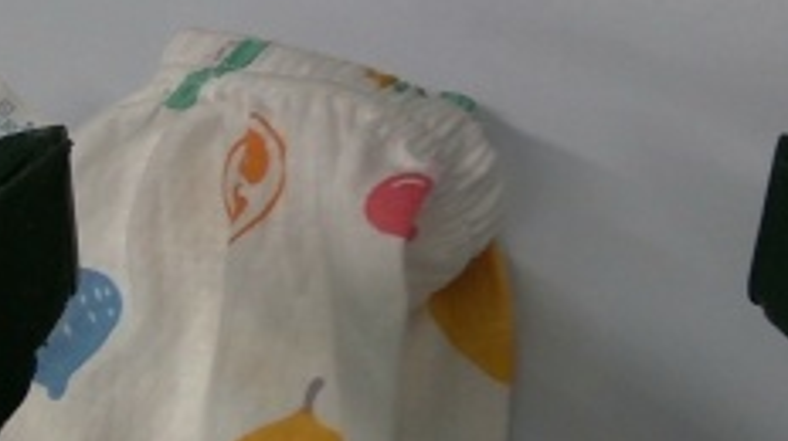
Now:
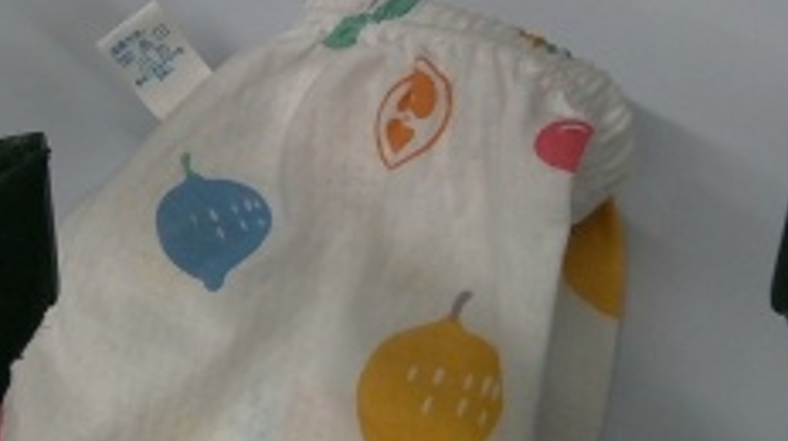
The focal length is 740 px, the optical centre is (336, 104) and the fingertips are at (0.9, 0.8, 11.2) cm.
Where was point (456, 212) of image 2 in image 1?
[297, 288]
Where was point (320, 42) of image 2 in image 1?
[164, 104]
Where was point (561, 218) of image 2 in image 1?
[396, 291]
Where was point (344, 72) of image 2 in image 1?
[182, 137]
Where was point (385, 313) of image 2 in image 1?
[232, 412]
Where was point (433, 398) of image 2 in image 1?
out of view
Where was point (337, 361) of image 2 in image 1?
out of view
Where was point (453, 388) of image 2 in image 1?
out of view
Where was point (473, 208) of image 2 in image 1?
[316, 283]
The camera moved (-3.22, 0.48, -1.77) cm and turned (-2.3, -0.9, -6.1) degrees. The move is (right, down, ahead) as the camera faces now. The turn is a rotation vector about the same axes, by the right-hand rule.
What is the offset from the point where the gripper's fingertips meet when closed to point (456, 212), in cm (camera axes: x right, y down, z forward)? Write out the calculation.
Same point in image 1: (297, 288)
Lens distortion: small
Corrected for the turn = (297, 288) rotated by (2.3, 0.9, 6.1) degrees = (291, 252)
Shift in x = 291 − 456 = -165 px
Pixels from centre = 291 − 336 = -45 px
Depth = (focal length × move right − pixels from centre × move ahead) / shift = (740 × (-3.22) − (-45) × (-1.77)) / (-165) = (-2382.8 − 79.65) / (-165) = -2462.45 / (-165) = 14.9 cm
Right of the camera = (x − centre x) × depth / focal length = (456 − 336) × 14.9 / 740 = 2.4 cm
Down from the camera = (y − centre y) × depth / focal length = (212 − 104) × 14.9 / 740 = 2.2 cm
Offset = (right, down, depth) − fingertips = (2.4, 2.2, 14.9) − (0.9, 0.8, 11.2) = (1.5, 1.4, 3.7) cm
Between the fingers? no
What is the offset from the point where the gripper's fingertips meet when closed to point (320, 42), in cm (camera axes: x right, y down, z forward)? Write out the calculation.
Same point in image 1: (164, 104)
Lens distortion: small
Corrected for the turn = (164, 104) rotated by (2.3, 0.9, 6.1) degrees = (179, 57)
Shift in x = 179 − 320 = -141 px
Pixels from centre = 179 − 336 = -157 px
Depth = (focal length × move right − pixels from centre × move ahead) / shift = (740 × (-3.22) − (-157) × (-1.77)) / (-141) = (-2382.8 − 277.89) / (-141) = -2660.69 / (-141) = 18.9 cm
Right of the camera = (x − centre x) × depth / focal length = (320 − 336) × 18.9 / 740 = -0.4 cm
Down from the camera = (y − centre y) × depth / focal length = (42 − 104) × 18.9 / 740 = -1.6 cm
Offset = (right, down, depth) − fingertips = (-0.4, -1.6, 18.9) − (0.9, 0.8, 11.2) = (-1.3, -2.4, 7.7) cm
Between the fingers? no
